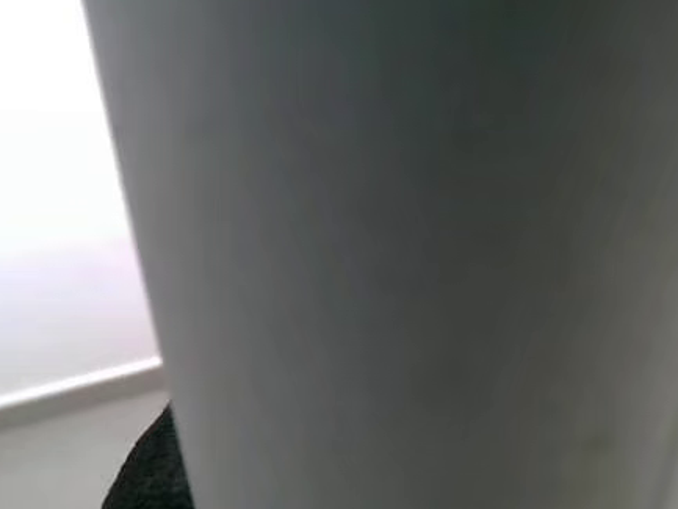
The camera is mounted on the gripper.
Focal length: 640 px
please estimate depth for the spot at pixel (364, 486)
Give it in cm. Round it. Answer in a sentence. Seen from the camera, the spot at pixel (364, 486) lies at a depth of 6 cm.
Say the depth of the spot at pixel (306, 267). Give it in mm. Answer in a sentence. Looking through the camera, the spot at pixel (306, 267) is about 48 mm away.
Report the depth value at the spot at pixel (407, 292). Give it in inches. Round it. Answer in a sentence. In camera coordinates, the spot at pixel (407, 292) has a depth of 2 in.
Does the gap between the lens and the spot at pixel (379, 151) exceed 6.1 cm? No.
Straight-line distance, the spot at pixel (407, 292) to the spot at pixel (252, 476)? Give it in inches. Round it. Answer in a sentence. The real-world distance between the spot at pixel (407, 292) and the spot at pixel (252, 476) is approximately 1 in.
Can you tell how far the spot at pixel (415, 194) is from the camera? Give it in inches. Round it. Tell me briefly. The spot at pixel (415, 194) sits 2 in from the camera.
